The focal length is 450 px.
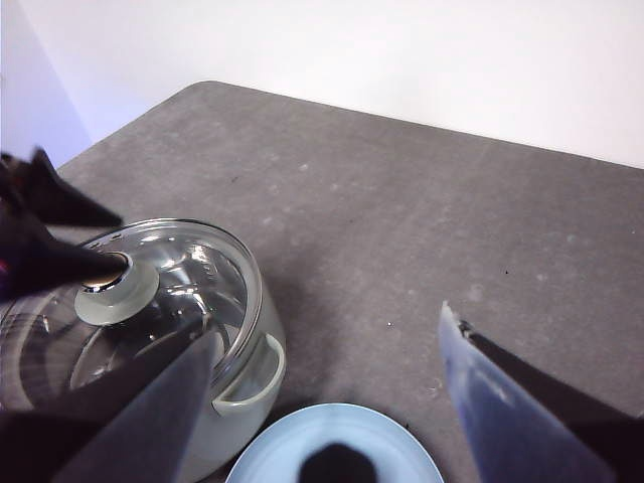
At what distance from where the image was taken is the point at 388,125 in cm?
83.9

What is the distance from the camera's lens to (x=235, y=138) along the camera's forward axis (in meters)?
0.86

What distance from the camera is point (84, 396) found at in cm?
8.3

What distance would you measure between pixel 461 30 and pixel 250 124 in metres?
0.42

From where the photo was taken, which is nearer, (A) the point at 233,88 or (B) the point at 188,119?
(B) the point at 188,119

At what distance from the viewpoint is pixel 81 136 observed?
146.0 cm

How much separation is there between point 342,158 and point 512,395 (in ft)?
2.32

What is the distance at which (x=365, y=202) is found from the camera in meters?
0.69

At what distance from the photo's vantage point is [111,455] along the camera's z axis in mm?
78

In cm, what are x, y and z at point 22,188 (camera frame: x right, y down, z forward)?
(-21.9, -3.7, 32.5)

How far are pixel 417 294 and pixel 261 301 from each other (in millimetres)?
226

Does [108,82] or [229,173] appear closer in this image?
[229,173]

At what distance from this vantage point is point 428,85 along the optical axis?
2.573 ft

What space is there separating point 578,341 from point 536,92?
0.40 metres

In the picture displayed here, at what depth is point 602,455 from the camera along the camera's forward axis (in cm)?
6.8

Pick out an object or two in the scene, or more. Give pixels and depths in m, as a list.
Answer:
- lid (192, 273): 0.502 m
- plate (403, 443): 0.421 m

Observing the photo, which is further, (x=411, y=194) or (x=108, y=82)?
(x=108, y=82)

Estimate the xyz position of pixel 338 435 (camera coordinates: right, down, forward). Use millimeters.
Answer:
(8, 188, 439)
